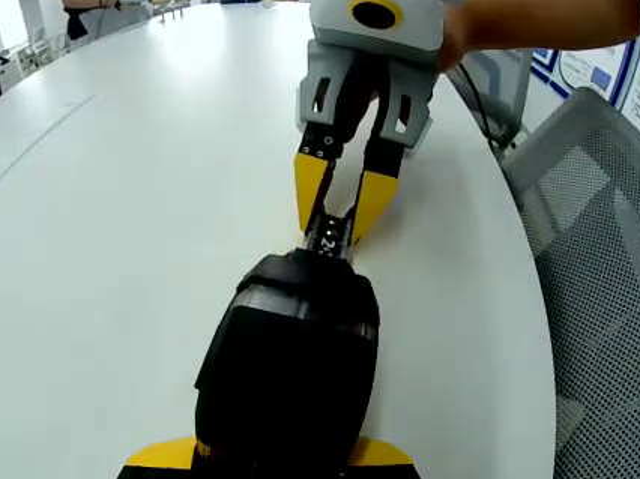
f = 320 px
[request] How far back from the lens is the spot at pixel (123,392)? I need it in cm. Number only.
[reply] 12.8
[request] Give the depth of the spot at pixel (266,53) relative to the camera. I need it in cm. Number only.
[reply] 52.0
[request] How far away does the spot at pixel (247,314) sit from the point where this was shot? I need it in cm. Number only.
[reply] 7.0
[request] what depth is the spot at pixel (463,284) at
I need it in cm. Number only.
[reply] 20.6
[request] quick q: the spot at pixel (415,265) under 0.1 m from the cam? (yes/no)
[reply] no
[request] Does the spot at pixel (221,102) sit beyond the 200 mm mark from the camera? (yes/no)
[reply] yes
